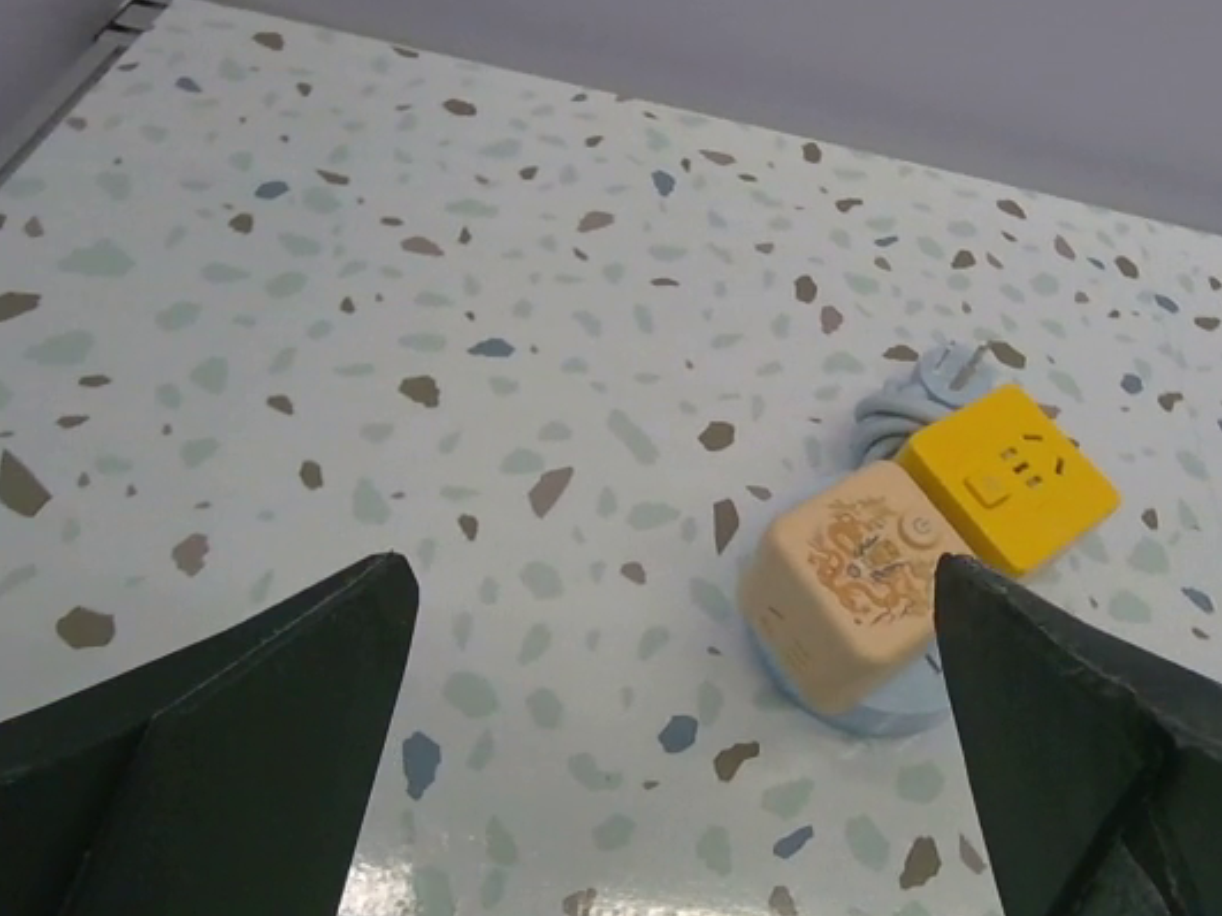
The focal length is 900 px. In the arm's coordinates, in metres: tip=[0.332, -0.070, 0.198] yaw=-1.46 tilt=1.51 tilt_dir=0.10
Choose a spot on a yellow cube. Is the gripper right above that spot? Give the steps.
Yellow cube: pixel (995, 466)
Spot straight below the gripper: (585, 852)
Offset right in the picture ≈ 0.124 m
Offset up in the picture ≈ 0.107 m
Picture right, in the arm's axes = (cos(yaw), sin(yaw)) = (cos(-1.46), sin(-1.46)) = (0.111, -0.994)
Picture up, in the arm's axes = (-sin(yaw), cos(yaw)) = (0.994, 0.111)
Move = offset right * picture right + offset up * picture up = 0.124 * (0.111, -0.994) + 0.107 * (0.994, 0.111) = (0.120, -0.111) m
New position = tip + move = (0.332, -0.070) + (0.120, -0.111) = (0.452, -0.181) m
Length of the move = sqrt(0.120^2 + (-0.111)^2) = 0.163 m
Lined up (within 0.02 m)? 0.163 >= 0.02, so no
